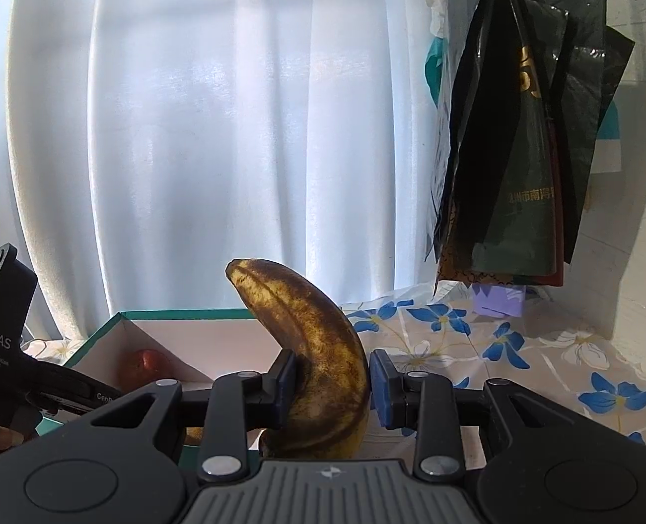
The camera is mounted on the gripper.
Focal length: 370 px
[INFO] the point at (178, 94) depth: 47.3 cm
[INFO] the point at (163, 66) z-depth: 44.9 cm
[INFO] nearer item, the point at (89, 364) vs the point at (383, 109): the point at (89, 364)
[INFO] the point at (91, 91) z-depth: 41.9 cm
